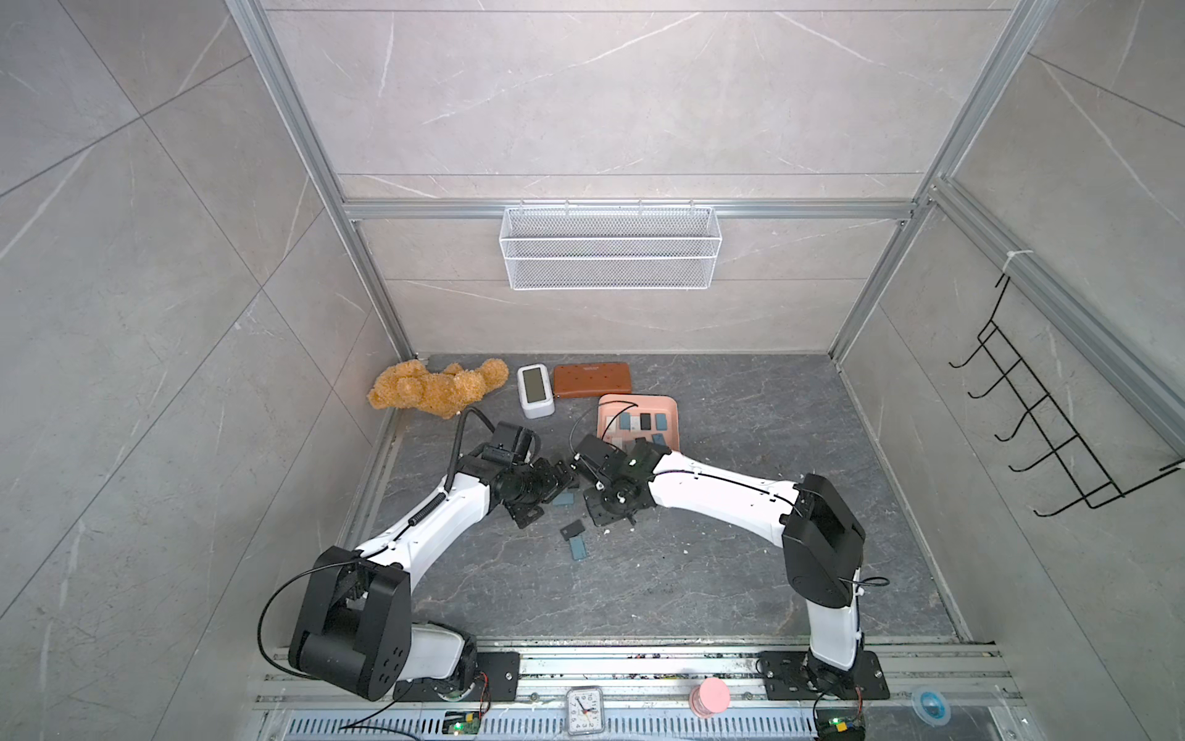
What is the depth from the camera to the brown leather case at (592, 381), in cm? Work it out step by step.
Opposite edges: (552, 381), (632, 381)
Physical size ≈ 20.3 cm
Size in pixels = 632 - 552 = 80 px
Focal length ≈ 450 px
Depth = focal length * physical size / size in pixels = 450 * 20.3 / 80 = 114.2 cm
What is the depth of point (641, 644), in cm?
81.1
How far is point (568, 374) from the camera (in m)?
1.160
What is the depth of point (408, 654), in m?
0.468
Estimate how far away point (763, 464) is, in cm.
102.2
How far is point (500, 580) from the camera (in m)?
0.858
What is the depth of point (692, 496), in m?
0.564
